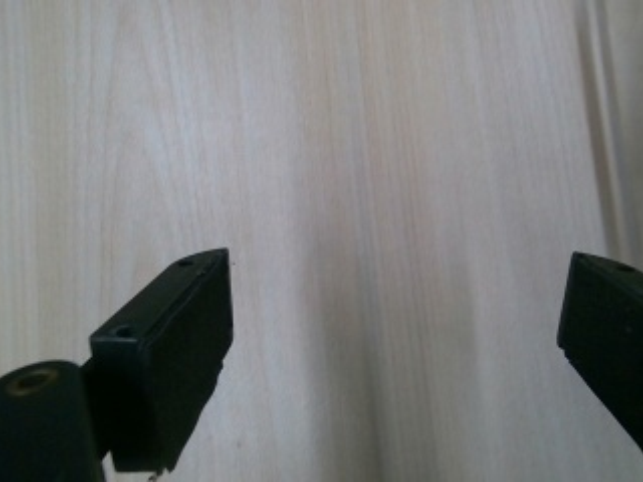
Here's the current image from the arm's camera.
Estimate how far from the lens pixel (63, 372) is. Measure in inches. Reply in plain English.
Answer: Looks like 2.6 in.
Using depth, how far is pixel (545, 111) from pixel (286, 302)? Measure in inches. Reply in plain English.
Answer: About 4.2 in, straight-line.
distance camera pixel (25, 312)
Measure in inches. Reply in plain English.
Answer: About 5.9 in from the camera.
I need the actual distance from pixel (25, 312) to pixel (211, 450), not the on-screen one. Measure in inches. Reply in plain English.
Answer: It's about 3.0 in.
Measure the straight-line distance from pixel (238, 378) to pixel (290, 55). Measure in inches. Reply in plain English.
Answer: approx 4.3 in
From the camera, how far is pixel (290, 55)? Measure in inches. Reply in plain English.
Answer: I'd say 5.9 in.
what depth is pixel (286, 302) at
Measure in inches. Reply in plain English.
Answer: Pixel (286, 302) sits about 5.6 in away.
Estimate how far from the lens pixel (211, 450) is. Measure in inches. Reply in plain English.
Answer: It's 5.6 in away.
